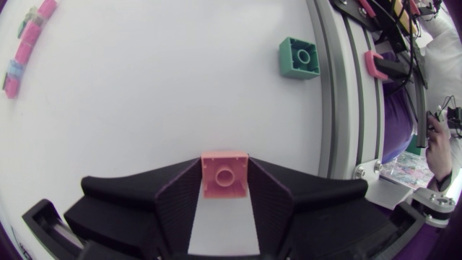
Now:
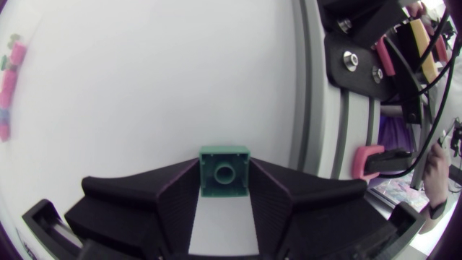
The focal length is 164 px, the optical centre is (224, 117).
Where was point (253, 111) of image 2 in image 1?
[288, 30]
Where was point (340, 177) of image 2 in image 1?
[360, 69]
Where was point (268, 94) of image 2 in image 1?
[295, 22]
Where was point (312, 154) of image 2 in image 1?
[336, 48]
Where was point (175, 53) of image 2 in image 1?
out of view
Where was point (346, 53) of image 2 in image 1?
out of view
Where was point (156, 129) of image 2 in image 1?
[219, 34]
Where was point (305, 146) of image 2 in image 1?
[329, 51]
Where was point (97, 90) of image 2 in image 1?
[160, 11]
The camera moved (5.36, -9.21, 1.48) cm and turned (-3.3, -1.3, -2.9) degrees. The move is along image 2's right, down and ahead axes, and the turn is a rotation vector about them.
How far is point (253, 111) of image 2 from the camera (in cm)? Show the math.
Same point in image 1: (288, 30)
Lens distortion: too large to triangulate
Depth ~ 12.3 cm
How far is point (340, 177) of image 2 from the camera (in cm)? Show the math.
Same point in image 1: (360, 69)
Lens distortion: too large to triangulate
Depth ~ 9.4 cm
